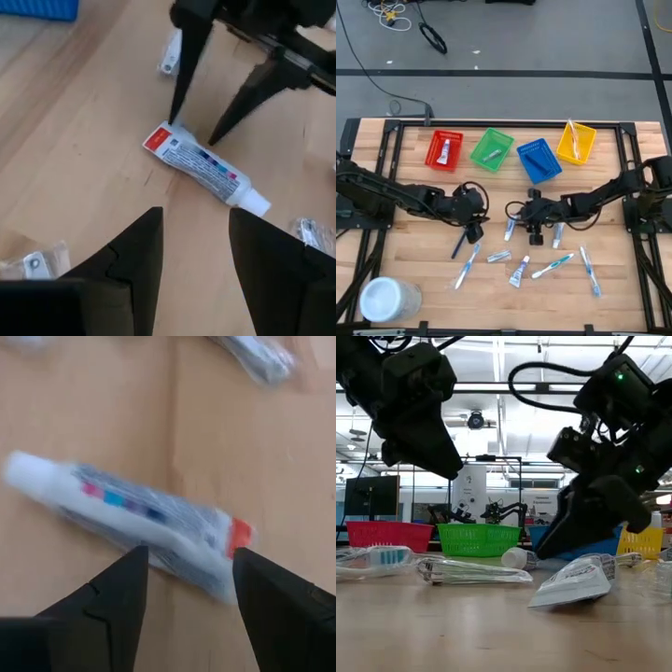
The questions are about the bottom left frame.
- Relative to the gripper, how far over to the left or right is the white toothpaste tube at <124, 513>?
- Left: 1.0 inches
